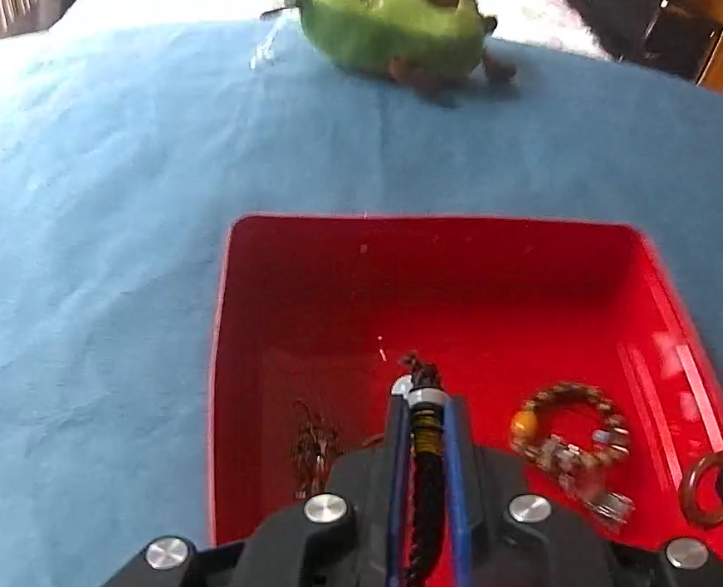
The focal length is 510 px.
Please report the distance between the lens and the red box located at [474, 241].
282 mm
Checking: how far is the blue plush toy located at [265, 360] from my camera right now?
Blue plush toy not found
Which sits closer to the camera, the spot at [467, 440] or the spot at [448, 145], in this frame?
The spot at [467, 440]
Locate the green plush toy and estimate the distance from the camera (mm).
[399, 25], 408 mm
